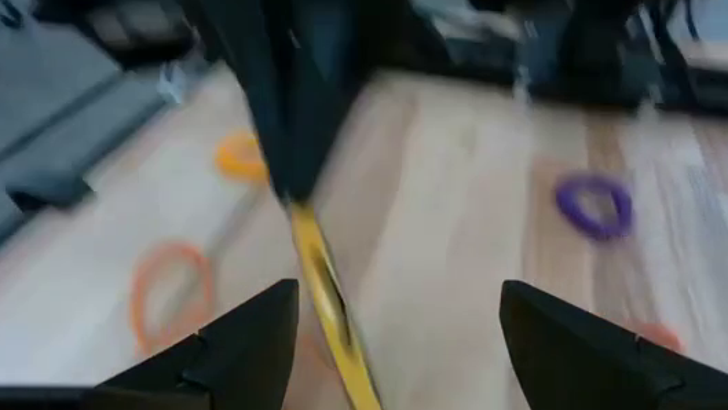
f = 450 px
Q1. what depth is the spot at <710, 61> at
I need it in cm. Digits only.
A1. 43.9

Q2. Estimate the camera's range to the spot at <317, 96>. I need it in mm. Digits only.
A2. 136

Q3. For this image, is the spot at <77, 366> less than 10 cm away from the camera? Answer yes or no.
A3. no

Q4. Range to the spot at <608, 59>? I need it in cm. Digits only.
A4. 40.0

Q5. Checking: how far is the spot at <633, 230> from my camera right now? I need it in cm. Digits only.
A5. 30.0

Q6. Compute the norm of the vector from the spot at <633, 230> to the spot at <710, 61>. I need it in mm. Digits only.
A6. 260

